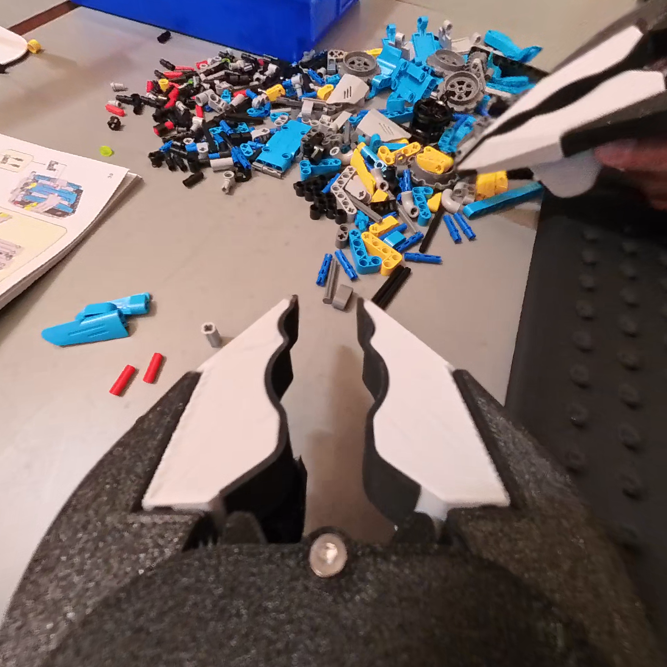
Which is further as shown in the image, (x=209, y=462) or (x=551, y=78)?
(x=551, y=78)

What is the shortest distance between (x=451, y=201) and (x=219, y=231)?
6.44 inches

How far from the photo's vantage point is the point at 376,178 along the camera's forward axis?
252mm

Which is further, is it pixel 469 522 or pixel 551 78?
pixel 551 78

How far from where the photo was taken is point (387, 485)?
0.07m

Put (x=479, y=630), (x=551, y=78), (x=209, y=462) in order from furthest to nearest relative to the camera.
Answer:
(x=551, y=78) > (x=209, y=462) > (x=479, y=630)

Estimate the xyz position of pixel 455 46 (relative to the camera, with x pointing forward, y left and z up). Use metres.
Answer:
(0.354, -0.125, 0.297)

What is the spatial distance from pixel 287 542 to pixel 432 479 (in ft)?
0.35

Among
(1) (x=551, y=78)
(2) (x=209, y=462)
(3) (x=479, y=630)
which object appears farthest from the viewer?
(1) (x=551, y=78)

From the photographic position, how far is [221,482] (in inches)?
2.58

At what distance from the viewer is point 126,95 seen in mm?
284

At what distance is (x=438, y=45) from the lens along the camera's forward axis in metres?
0.35

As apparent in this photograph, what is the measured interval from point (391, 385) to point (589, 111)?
19.0 cm

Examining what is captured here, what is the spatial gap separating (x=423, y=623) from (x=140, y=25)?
51.6 cm

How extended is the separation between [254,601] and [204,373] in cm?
5.8

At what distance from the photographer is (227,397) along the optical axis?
0.279 ft

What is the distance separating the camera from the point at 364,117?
0.892 feet

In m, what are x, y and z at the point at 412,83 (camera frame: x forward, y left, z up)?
(0.304, -0.069, 0.223)

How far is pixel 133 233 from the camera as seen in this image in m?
0.22

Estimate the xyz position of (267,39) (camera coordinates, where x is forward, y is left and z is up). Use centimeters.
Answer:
(32.0, 6.3, 27.6)

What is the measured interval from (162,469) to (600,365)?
0.20 metres

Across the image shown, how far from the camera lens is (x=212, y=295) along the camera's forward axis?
0.667 feet
